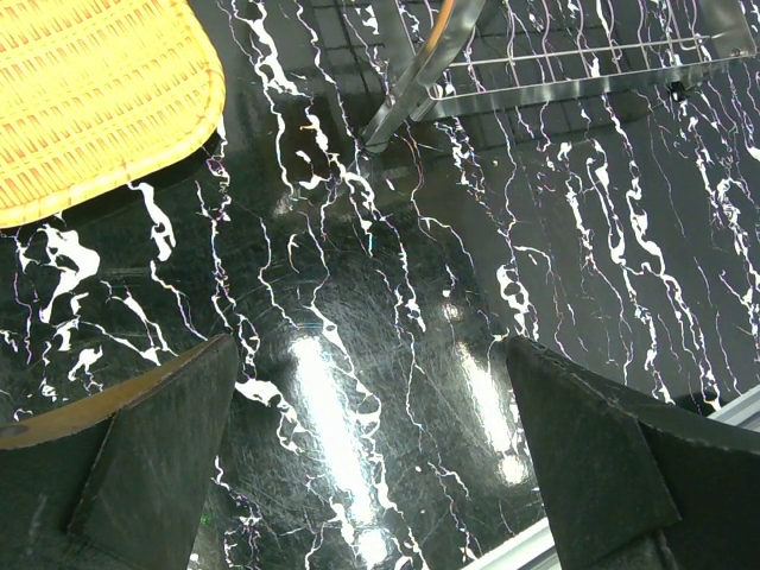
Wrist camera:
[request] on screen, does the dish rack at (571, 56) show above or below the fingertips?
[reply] above
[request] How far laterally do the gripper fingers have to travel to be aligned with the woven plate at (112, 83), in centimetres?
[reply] 17 centimetres to the left
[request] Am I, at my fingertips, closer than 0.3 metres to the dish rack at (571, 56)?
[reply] no
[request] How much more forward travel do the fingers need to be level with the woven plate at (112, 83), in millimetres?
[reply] approximately 204 millimetres
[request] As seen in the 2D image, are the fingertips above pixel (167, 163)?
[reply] no
